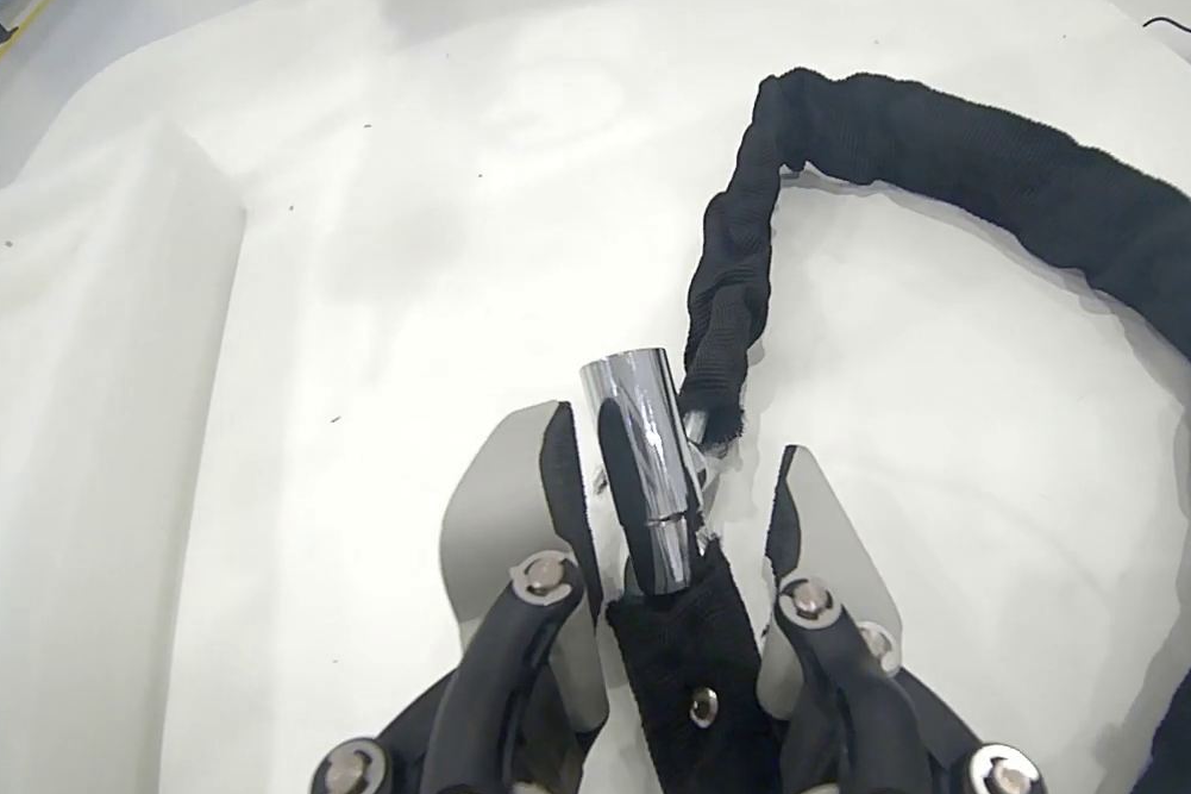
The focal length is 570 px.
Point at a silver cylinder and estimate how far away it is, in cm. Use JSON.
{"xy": [649, 460], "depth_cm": 11.1}
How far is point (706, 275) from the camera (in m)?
0.159
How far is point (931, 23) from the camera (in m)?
0.242
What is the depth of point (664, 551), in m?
0.107
